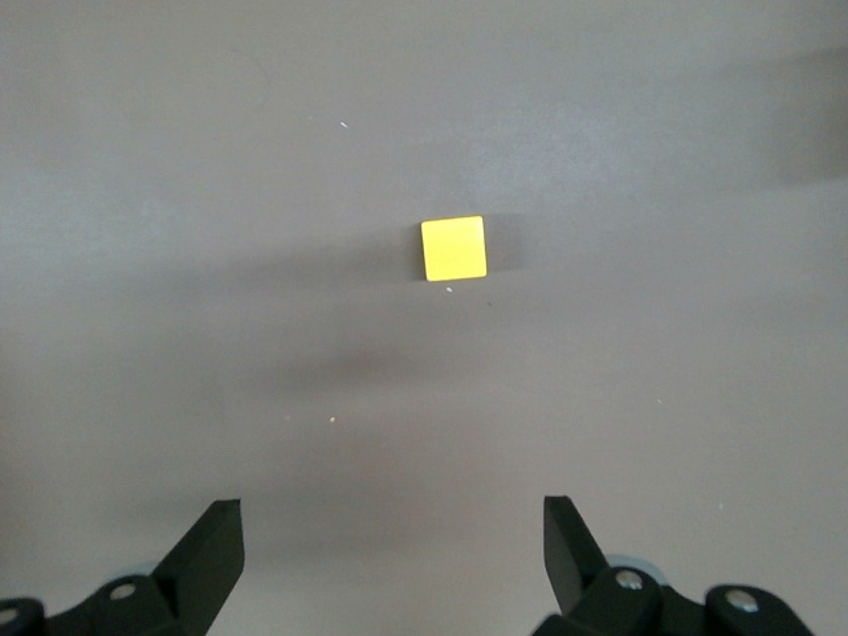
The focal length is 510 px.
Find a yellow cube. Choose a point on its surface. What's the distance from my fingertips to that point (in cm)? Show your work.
Where the fingertips would meet: pixel (393, 506), depth ≈ 16.4 cm
Yellow cube: pixel (455, 241), depth ≈ 41.8 cm
Forward = object depth - fingertip depth = 41.8 - 16.4 = 25.4 cm
Right of the fingertips ≈ 3.3 cm
Down from the fingertips ≈ -12.3 cm
Total distance = sqrt(forward^2 + right^2 + down^2) = sqrt(25.4^2 + 3.3^2 + (-12.3)^2) = 28.4 cm
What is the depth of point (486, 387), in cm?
48.8
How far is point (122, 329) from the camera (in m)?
0.501
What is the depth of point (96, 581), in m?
0.565
